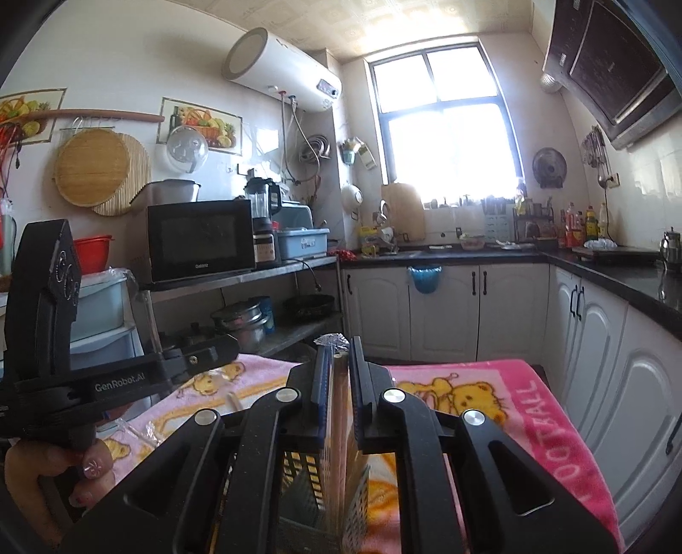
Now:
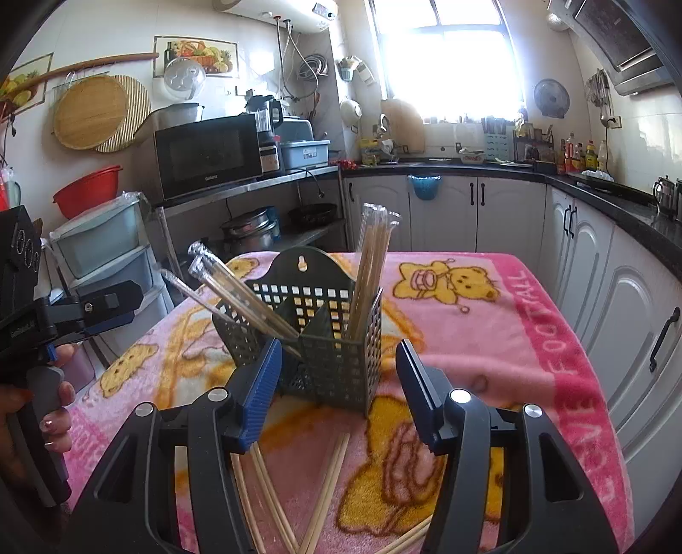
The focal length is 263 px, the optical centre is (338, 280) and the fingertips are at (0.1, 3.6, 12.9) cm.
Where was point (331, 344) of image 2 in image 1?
[306, 531]
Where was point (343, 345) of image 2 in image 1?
[320, 534]
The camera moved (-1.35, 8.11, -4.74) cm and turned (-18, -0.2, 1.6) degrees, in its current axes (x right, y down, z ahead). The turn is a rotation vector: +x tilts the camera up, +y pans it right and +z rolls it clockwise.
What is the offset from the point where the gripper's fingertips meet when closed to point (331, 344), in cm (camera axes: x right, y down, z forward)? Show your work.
In image 1: (306, 531)
Lens distortion: too large to triangulate
Depth by eye ≈ 22.3 cm
Right of the camera ≈ -0.6 cm
Down from the camera ≈ 5.6 cm
From the fingertips = (right, down, depth) - fingertips = (-0.6, 5.6, 22.3) - (0.1, 3.6, 12.9) = (-0.7, 2.0, 9.4) cm
If I closed now, would that point be between the fingertips? no
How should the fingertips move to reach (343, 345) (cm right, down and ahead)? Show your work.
In image 1: (320, 534)
Lens distortion: too large to triangulate
Depth by eye ≈ 21.8 cm
Right of the camera = (x - centre x) × depth / focal length = (343 - 338) × 21.8 / 263 = 0.4 cm
Down from the camera = (y - centre y) × depth / focal length = (345 - 280) × 21.8 / 263 = 5.4 cm
From the fingertips = (right, down, depth) - fingertips = (0.4, 5.4, 21.8) - (0.1, 3.6, 12.9) = (0.3, 1.8, 8.9) cm
If I closed now, would that point be between the fingertips? no
